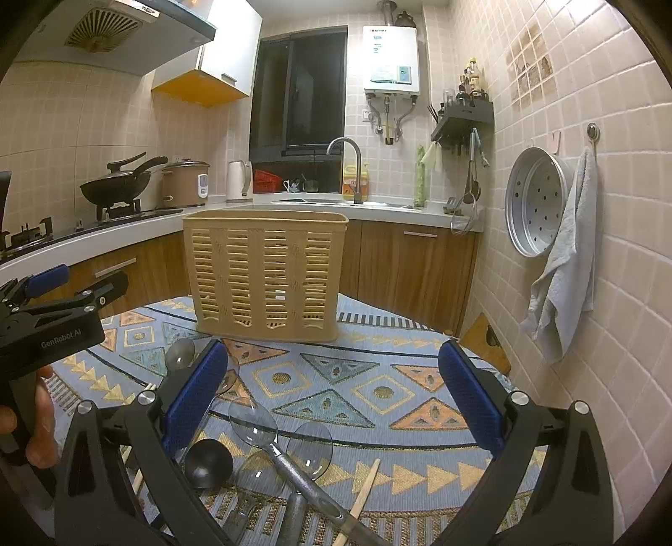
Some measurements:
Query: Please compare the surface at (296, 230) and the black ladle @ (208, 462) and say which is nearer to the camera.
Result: The black ladle @ (208, 462)
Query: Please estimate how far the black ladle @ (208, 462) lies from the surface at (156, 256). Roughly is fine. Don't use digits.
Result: Seven hundred three millimetres
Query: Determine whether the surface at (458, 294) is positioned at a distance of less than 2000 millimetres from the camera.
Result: Yes
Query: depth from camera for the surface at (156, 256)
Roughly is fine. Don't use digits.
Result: Six hundred thirty-six millimetres
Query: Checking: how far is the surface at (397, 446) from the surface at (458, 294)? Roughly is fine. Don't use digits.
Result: One thousand forty-seven millimetres
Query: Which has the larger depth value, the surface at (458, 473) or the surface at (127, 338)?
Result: The surface at (127, 338)
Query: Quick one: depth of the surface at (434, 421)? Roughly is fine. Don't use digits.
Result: One hundred ninety-five millimetres
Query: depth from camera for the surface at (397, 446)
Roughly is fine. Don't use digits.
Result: One hundred seventy-one millimetres
